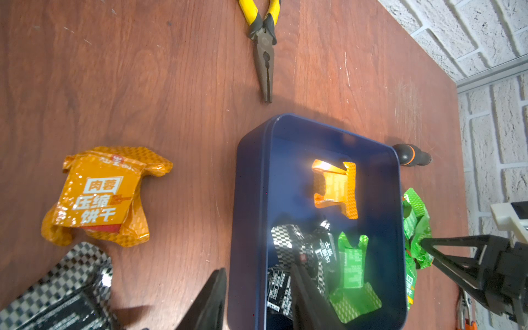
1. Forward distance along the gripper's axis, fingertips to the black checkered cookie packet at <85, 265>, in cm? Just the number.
1.5
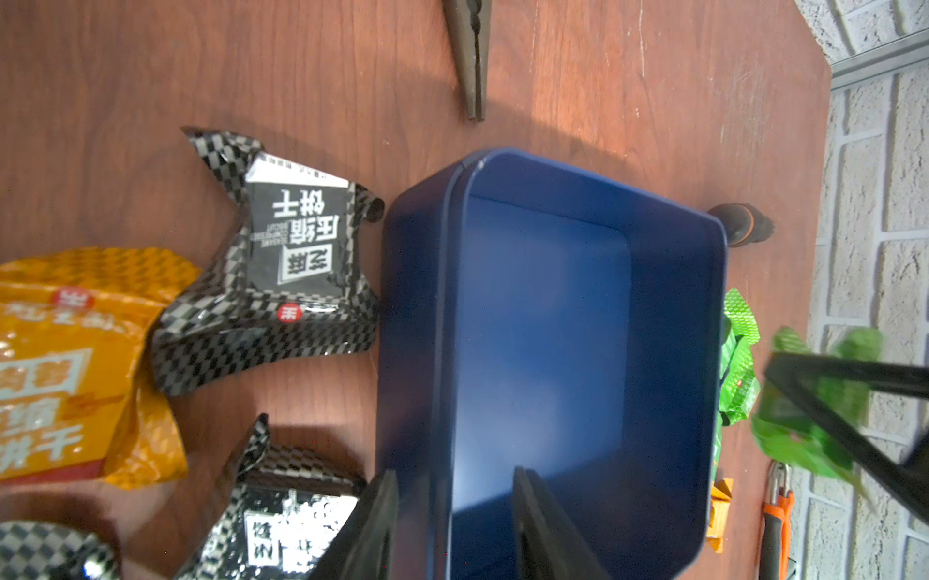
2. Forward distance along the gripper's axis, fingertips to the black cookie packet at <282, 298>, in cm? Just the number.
2.7
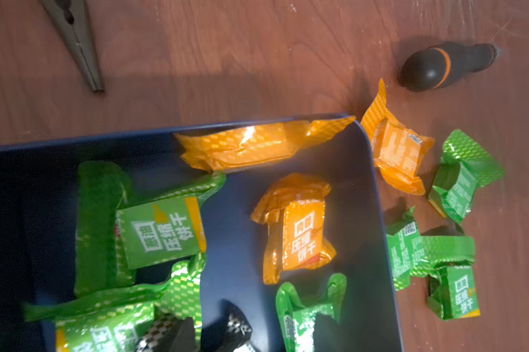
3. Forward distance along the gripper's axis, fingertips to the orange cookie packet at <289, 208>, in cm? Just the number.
6.6
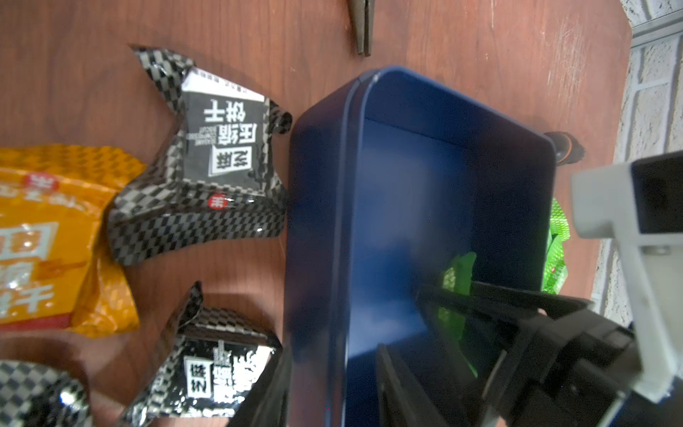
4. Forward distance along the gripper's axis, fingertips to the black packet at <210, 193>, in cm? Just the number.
2.3
